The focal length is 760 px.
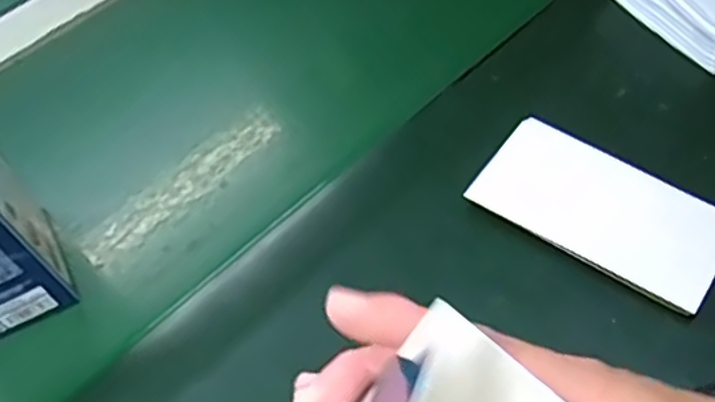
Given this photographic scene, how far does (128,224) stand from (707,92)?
403 millimetres

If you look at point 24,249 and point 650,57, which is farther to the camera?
point 650,57

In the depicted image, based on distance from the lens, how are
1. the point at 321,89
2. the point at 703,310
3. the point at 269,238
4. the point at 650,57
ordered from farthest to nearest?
the point at 321,89
the point at 650,57
the point at 269,238
the point at 703,310

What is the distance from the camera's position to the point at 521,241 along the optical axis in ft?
1.513

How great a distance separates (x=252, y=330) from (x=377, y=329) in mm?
246

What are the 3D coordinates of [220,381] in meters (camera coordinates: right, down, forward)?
(-0.075, 0.103, 0.443)

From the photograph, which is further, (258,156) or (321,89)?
(321,89)

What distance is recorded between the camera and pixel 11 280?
1.465ft

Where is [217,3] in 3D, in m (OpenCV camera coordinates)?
(-0.174, -0.254, 1.077)

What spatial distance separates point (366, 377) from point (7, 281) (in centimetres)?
27.7

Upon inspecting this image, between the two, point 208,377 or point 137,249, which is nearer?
point 208,377

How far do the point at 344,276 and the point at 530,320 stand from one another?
0.372 ft

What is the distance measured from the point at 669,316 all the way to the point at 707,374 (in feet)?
0.135

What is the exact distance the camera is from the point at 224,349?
453 mm

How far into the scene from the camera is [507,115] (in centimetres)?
52.5

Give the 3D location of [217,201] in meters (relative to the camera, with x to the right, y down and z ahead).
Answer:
(-0.086, 0.002, 0.510)

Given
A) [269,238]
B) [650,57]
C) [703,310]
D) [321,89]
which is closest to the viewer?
[703,310]

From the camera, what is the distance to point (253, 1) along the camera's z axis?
3.559 ft

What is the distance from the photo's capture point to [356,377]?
0.785 feet

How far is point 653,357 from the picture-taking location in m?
0.412

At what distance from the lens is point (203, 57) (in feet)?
3.750

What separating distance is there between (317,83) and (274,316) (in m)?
0.778

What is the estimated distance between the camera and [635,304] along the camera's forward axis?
43.3cm
